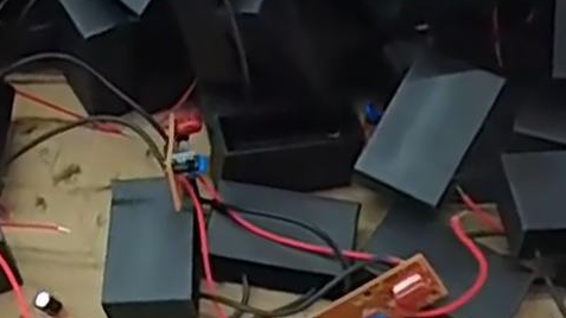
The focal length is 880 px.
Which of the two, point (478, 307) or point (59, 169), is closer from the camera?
point (478, 307)

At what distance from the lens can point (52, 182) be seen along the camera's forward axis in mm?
312

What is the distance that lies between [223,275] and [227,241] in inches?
0.46

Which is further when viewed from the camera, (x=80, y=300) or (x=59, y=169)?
(x=59, y=169)

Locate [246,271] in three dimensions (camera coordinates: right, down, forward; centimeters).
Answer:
(-1.2, 3.6, 28.5)

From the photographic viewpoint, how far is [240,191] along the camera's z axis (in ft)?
0.965

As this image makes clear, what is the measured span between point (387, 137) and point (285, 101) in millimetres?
39

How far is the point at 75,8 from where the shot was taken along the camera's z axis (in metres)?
0.297

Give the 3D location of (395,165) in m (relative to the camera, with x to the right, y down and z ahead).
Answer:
(0.035, 0.002, 0.283)

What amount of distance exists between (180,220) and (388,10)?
3.96 inches

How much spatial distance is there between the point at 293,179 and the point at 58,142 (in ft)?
0.292

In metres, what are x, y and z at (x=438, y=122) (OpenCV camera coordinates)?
(0.048, -0.011, 0.285)

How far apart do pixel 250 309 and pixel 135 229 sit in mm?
45

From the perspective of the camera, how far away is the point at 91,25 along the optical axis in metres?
0.293

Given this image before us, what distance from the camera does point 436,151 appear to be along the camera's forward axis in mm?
281

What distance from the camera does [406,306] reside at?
0.861 ft

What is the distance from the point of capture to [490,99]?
0.284 meters

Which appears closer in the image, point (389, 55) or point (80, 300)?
point (80, 300)

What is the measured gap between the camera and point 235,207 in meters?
0.290

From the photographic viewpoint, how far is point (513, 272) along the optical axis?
0.278 metres

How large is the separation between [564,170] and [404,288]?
0.059 m
